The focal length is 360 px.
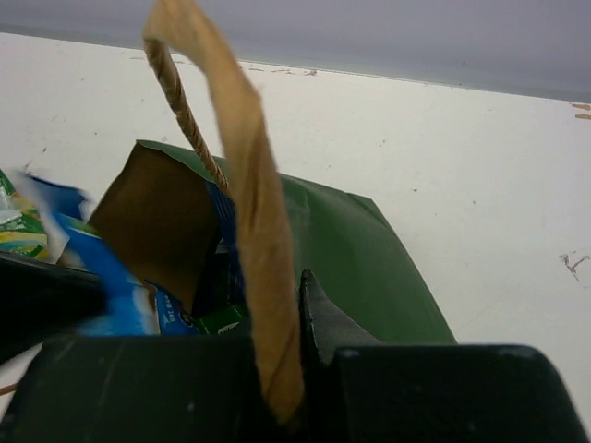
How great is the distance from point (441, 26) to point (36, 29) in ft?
2.101

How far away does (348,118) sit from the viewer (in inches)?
20.20

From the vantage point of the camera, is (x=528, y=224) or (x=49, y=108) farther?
(x=49, y=108)

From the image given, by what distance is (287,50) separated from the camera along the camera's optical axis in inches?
22.30

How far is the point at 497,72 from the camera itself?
550mm

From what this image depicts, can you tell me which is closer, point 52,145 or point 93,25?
point 52,145

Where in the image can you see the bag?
(355, 250)

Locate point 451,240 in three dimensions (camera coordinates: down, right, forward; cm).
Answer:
(1.6, 18.0, 44.1)

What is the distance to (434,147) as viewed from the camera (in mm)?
495

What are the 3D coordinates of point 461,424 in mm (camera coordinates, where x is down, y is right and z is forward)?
(16, 13, 29)

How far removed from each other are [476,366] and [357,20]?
1.874 ft

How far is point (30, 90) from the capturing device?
1.748 feet

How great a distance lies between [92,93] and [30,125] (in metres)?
0.095

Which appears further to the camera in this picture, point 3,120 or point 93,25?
point 93,25

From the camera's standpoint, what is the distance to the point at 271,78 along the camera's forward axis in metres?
0.542

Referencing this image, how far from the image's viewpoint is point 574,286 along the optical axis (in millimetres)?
419

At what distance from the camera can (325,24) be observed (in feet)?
1.721

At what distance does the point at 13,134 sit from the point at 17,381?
33.5 centimetres
